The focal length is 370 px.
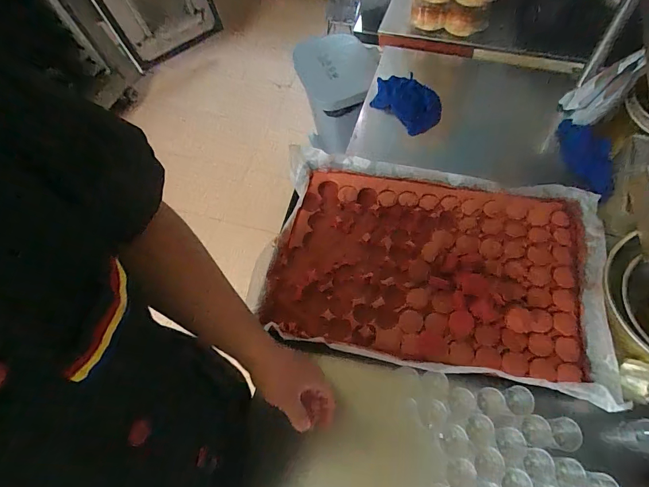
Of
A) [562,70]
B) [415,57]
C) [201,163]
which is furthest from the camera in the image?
[201,163]

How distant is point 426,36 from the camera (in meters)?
0.99

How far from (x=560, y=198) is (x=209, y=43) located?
2054 mm

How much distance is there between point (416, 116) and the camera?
87.0 cm

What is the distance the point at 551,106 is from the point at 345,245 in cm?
79.9

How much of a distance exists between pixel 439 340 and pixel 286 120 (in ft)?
5.46

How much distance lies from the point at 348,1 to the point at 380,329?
2021 mm

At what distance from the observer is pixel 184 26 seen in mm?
2066

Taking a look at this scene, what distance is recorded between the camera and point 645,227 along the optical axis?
1.919ft

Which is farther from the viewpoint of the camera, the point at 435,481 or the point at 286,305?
the point at 286,305

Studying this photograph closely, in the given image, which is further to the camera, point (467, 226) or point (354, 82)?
point (354, 82)

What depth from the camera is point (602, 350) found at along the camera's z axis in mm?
561

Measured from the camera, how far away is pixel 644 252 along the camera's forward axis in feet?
1.90

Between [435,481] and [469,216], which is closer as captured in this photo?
[435,481]

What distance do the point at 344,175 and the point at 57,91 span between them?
1.727ft

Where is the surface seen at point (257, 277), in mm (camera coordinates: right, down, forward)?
(-120, 64, 704)

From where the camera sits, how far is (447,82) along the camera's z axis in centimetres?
108.6

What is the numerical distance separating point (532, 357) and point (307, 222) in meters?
0.49

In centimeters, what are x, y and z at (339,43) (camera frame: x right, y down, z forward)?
(6.4, -77.2, 142.2)

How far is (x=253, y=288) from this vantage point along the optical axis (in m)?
0.70

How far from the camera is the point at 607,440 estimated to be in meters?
0.56

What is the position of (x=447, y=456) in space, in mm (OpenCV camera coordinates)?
(197, 338, 562)

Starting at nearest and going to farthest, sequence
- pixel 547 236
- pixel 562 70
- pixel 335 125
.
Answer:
pixel 547 236 < pixel 562 70 < pixel 335 125
